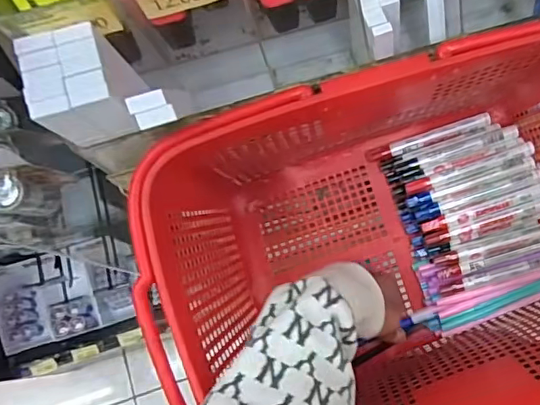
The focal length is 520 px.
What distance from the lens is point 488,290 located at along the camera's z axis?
528 mm

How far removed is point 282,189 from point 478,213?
216 millimetres

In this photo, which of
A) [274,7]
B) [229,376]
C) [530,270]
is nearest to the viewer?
[229,376]

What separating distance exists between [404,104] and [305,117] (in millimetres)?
193

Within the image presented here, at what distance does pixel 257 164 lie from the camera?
22.00 inches

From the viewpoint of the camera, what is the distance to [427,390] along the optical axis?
517mm

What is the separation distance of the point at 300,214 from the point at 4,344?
0.891 meters

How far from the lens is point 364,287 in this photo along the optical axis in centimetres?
42.0

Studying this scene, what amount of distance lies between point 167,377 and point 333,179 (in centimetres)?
28.6

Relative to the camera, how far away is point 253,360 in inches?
14.09

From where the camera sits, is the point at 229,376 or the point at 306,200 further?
the point at 306,200

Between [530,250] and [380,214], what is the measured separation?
0.170 metres

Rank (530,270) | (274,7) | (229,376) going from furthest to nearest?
(530,270), (274,7), (229,376)

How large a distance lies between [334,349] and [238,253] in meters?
0.225

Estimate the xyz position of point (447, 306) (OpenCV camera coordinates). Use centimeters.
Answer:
(19.3, 11.3, 54.0)

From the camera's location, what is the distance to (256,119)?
15.42 inches

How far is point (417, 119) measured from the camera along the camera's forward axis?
55.2 cm

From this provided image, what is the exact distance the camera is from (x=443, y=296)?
21.27 inches

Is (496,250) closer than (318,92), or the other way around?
(318,92)

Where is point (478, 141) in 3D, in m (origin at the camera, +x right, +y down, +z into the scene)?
(0.230, -0.068, 0.544)

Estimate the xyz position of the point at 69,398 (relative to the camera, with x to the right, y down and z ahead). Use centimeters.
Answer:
(-49.2, 50.0, 146.1)

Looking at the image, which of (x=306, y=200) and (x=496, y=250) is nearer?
(x=496, y=250)

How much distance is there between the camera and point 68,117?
368 millimetres
